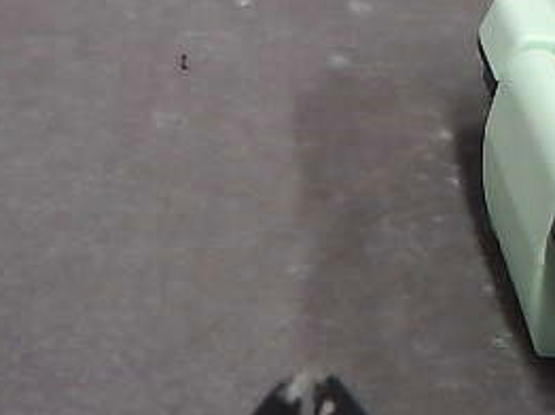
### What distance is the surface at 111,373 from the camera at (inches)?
11.2

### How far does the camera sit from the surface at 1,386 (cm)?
27.6

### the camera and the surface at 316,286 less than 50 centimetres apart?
Yep

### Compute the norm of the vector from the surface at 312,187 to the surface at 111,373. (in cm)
12.3

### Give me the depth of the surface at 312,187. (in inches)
14.7

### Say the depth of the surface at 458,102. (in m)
0.440

